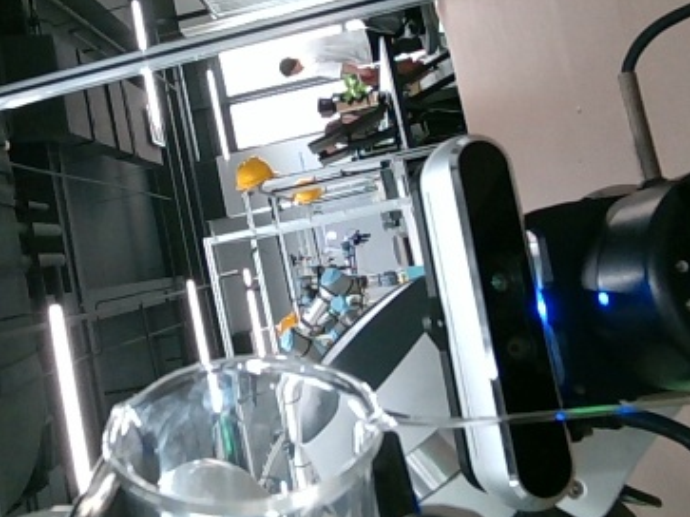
Which is farther out, the point at x=185, y=400 or the thin stream at x=607, y=411? Answer in a sentence.
The thin stream at x=607, y=411 is farther.

How far does the point at x=508, y=253 lie from the point of view of this shot? Answer in a sentence.
The point at x=508, y=253 sits about 26.5 centimeters away.

the depth at the point at x=468, y=76? Answer in a sentence.
The point at x=468, y=76 sits about 129.2 centimeters away.

How far is the thin stream at x=607, y=411 to the point at x=571, y=27? Tell me briefly.
~50.1 centimeters

More than 40 centimeters between the camera and the point at x=459, y=149? True or false?
false

Measure how far the point at x=508, y=253 and the point at x=459, y=149 are from each other. Tell me briefly.
Looks like 4.1 centimeters.

From this vantage point, how far off is the point at x=571, y=27? Tell me briefly.
67.5 centimeters from the camera.

